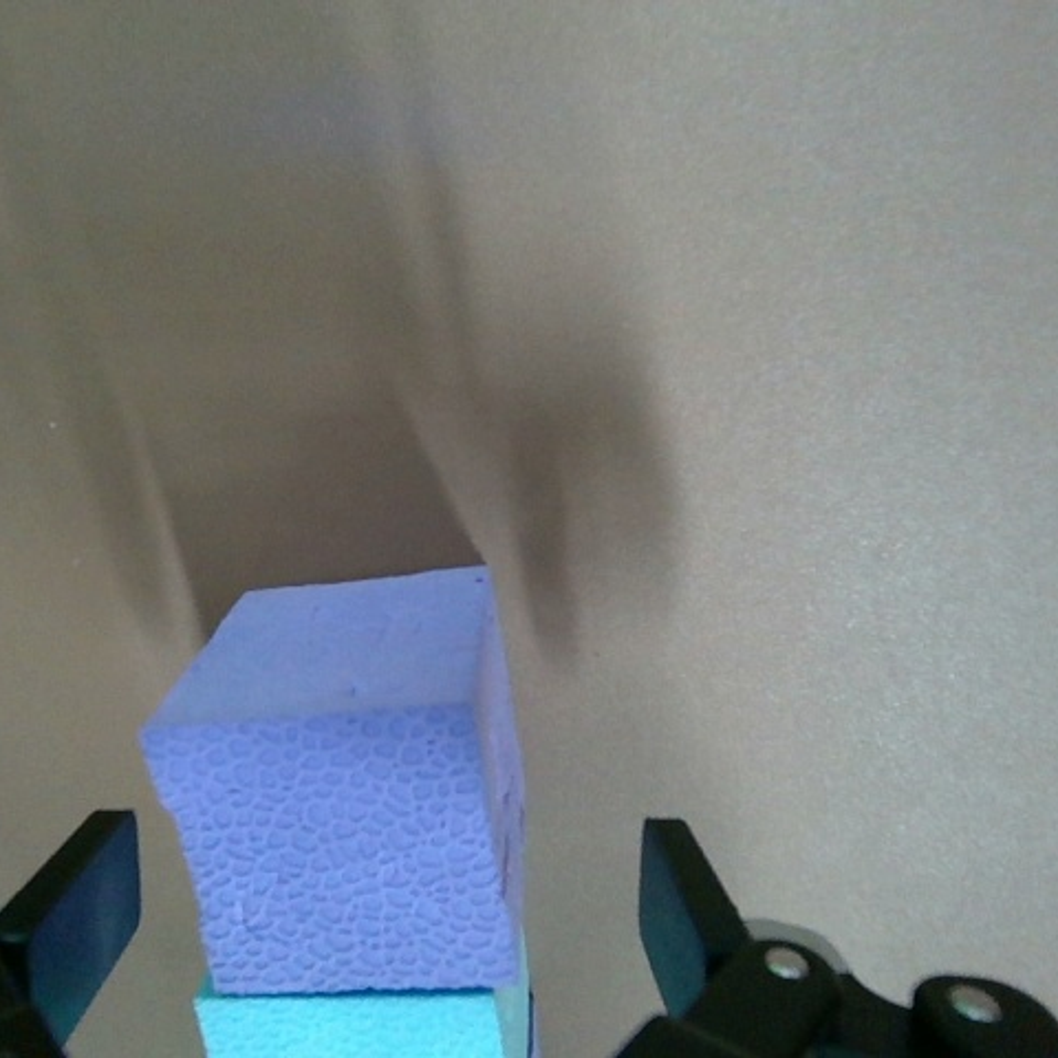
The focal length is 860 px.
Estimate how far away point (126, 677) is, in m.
0.219
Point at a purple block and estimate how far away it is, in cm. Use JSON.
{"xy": [333, 754], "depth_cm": 14.0}
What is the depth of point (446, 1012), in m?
0.155
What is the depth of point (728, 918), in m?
0.117
